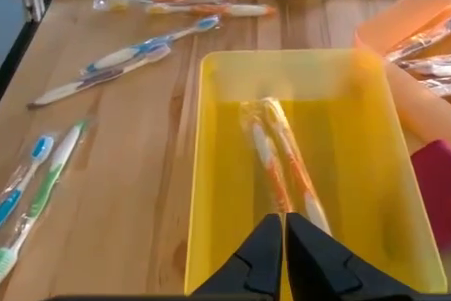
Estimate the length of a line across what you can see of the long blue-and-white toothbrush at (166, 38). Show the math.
Actual span: about 19.8 cm
Opposite edges: (81, 72), (219, 18)
Apparent span = sqrt((219 - 81)^2 + (72 - 18)^2) = 148 px
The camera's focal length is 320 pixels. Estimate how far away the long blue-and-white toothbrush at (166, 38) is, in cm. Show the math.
Depth = focal length * actual span / apparent span = 320 * 19.8 / 148 = 42.8 cm
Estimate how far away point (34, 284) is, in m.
0.287
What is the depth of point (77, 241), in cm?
30.6
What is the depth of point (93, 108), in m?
0.385
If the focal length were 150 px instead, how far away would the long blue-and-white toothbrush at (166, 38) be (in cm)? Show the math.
Depth = focal length * actual span / apparent span = 150 * 19.8 / 148 = 20.1 cm
